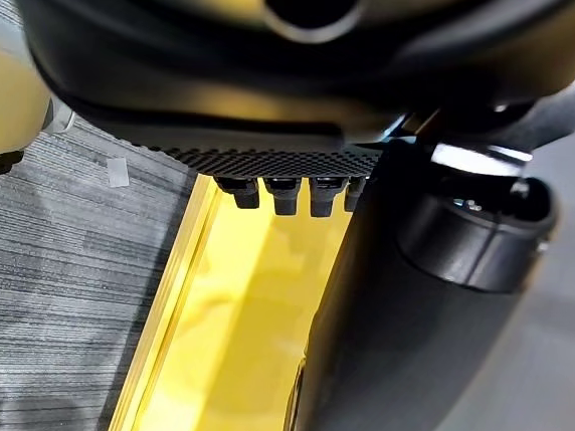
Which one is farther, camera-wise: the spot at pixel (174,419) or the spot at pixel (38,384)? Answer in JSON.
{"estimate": "spot at pixel (38,384)"}
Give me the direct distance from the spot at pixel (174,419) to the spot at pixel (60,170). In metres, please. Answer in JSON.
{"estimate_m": 0.365}
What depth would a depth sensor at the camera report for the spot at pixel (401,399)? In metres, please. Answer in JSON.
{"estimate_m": 0.060}
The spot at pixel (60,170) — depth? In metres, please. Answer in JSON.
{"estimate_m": 0.437}
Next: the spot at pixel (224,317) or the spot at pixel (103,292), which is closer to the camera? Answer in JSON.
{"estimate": "spot at pixel (224,317)"}
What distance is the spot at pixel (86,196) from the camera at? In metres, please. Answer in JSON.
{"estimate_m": 0.457}
